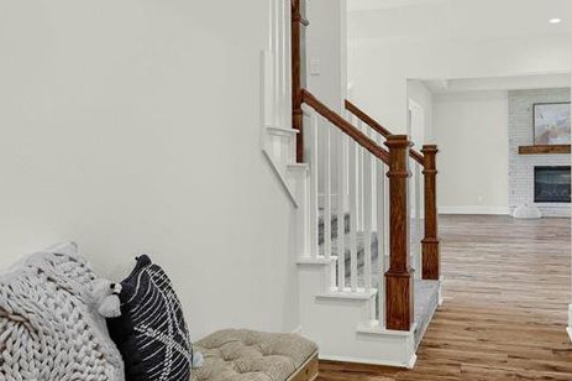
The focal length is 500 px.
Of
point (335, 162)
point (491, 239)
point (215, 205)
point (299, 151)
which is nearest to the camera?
point (215, 205)

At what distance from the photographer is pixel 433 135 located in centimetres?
996

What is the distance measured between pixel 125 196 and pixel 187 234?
34 cm

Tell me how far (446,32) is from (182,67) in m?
5.43

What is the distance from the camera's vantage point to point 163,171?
1889mm

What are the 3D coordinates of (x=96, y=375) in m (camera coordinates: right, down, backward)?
(-0.40, 0.40, -1.19)

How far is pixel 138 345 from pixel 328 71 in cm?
310

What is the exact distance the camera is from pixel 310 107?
2937 mm

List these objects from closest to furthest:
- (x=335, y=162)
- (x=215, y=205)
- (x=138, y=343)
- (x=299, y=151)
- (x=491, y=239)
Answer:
1. (x=138, y=343)
2. (x=215, y=205)
3. (x=299, y=151)
4. (x=335, y=162)
5. (x=491, y=239)

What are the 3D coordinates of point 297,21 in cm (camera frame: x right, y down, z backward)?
(9, -110, -322)

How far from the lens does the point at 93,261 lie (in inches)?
64.3

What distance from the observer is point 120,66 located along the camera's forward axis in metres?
1.71

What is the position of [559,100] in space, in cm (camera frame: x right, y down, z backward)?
(542, -178, -905)

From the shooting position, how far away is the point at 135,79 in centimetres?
176

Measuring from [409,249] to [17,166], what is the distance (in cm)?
203

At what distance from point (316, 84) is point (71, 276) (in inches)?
121

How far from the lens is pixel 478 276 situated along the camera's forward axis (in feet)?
15.4

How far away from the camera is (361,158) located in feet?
9.76

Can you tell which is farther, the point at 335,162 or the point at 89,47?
the point at 335,162

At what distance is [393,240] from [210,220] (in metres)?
1.09

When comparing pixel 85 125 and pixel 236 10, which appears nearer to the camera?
pixel 85 125

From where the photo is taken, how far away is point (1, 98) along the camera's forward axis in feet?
4.46

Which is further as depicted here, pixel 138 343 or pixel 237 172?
pixel 237 172
